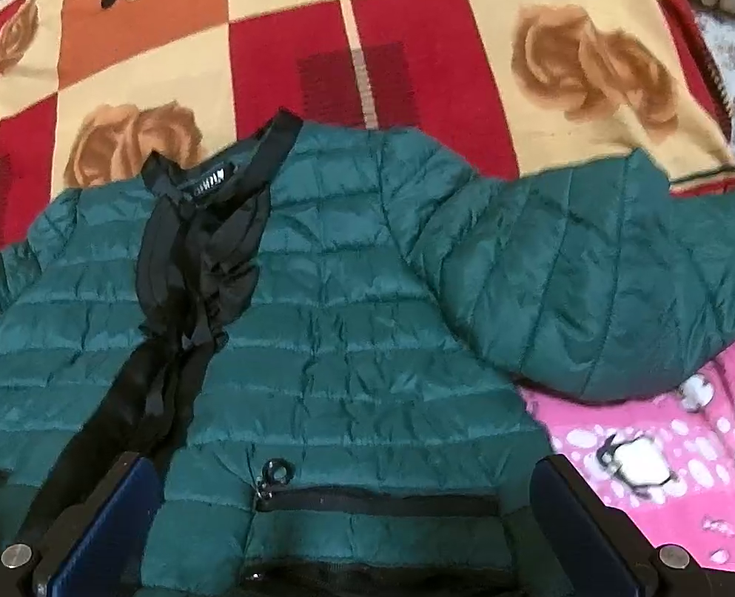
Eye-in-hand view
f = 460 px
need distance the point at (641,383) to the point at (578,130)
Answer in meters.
roughly 0.268 meters
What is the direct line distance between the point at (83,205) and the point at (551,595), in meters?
roughly 0.520 meters
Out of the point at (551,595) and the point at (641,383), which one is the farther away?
the point at (641,383)
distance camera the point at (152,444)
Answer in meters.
roughly 0.223 meters
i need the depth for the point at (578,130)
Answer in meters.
roughly 0.406 meters
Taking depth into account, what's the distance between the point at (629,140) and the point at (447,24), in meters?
roughly 0.222 meters
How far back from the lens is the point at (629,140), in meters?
roughly 0.378 meters
